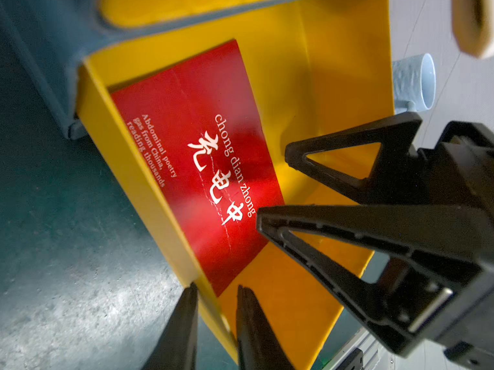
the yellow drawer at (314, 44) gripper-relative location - Right by 8 cm, up by 10 cm, forward by 15 cm
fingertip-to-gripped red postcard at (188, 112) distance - 9 cm
